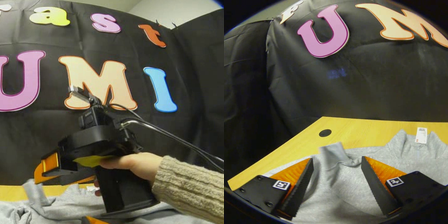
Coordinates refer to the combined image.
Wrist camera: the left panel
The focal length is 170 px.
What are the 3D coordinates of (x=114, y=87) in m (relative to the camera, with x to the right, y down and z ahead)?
(0.015, -0.122, 0.763)

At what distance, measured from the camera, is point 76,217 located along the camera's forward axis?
0.866ft

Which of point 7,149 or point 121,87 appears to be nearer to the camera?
point 7,149

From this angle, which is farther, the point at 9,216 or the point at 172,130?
the point at 172,130

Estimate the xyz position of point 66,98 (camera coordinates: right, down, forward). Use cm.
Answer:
(-18.1, -6.2, 66.4)

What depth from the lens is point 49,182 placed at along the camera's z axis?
0.559 metres

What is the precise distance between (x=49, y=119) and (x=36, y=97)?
11.8 centimetres

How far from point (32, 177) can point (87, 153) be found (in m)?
0.488

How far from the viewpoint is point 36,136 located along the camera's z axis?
584 mm

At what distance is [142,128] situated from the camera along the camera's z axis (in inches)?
29.88

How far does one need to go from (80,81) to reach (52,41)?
10.96 inches

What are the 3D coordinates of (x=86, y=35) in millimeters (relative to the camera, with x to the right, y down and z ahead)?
(-88, -465, 816)

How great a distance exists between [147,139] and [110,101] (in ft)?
0.816

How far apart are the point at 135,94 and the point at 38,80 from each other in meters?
0.441

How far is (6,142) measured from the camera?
0.533m

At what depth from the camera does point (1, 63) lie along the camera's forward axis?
59.6 centimetres

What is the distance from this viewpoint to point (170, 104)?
0.844 metres

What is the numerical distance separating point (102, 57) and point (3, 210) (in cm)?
80.3

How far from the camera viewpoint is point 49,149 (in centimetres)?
59.5

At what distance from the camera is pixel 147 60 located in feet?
2.904

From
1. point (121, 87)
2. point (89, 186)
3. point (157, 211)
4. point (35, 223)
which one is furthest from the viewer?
point (121, 87)

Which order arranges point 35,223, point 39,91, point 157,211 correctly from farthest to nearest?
1. point 39,91
2. point 157,211
3. point 35,223

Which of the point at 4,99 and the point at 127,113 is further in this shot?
the point at 127,113
